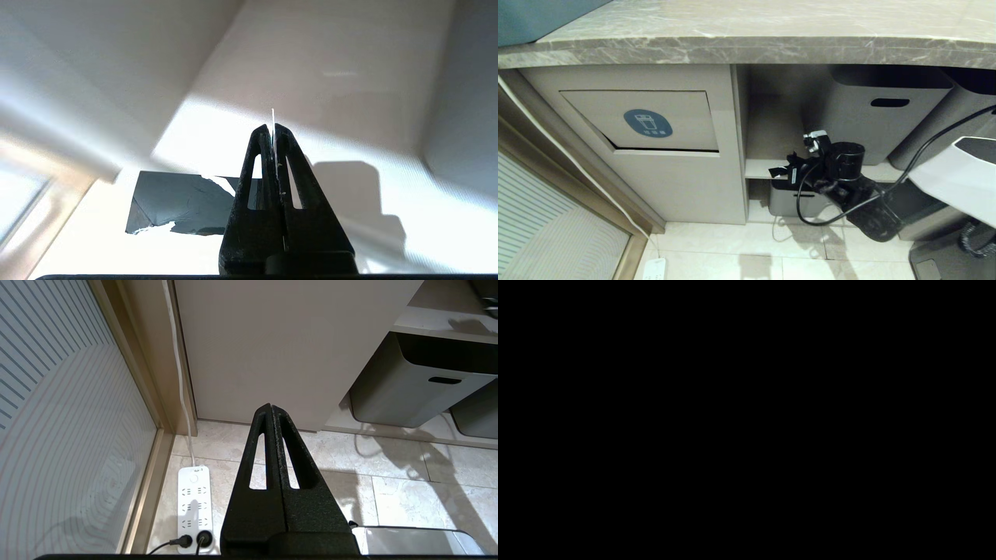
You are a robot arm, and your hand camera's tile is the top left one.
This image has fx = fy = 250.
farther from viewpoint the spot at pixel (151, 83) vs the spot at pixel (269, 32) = The spot at pixel (269, 32)
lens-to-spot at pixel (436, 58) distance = 0.21 meters
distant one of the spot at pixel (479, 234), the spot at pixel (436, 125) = The spot at pixel (436, 125)
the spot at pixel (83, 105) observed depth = 0.18 meters
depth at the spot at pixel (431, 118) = 0.19 meters
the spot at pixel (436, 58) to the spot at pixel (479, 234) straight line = 0.14 meters
